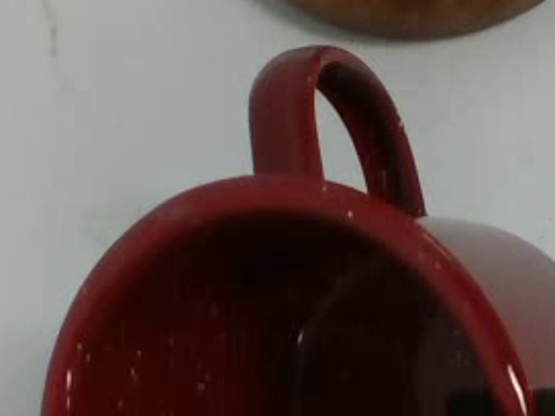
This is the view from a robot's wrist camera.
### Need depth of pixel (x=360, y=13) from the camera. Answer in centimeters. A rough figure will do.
39 cm.

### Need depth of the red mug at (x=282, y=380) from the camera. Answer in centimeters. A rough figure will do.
26 cm.

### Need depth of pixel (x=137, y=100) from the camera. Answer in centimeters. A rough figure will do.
40 cm.

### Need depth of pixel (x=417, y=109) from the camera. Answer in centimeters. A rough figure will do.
38 cm.

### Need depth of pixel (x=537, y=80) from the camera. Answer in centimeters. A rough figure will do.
38 cm.

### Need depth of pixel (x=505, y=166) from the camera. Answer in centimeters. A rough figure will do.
37 cm.

